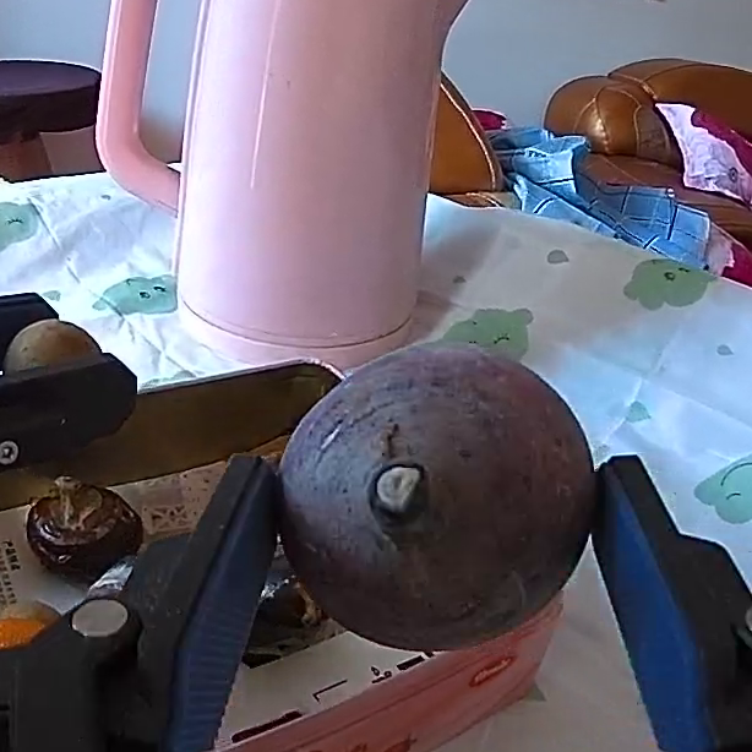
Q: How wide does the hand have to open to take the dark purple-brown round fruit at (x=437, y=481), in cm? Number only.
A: 4.7
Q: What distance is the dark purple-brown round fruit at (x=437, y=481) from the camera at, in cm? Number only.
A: 9.9
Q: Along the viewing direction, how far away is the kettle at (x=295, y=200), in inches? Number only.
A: 14.2
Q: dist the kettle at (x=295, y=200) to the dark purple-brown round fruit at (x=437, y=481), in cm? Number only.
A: 27.9
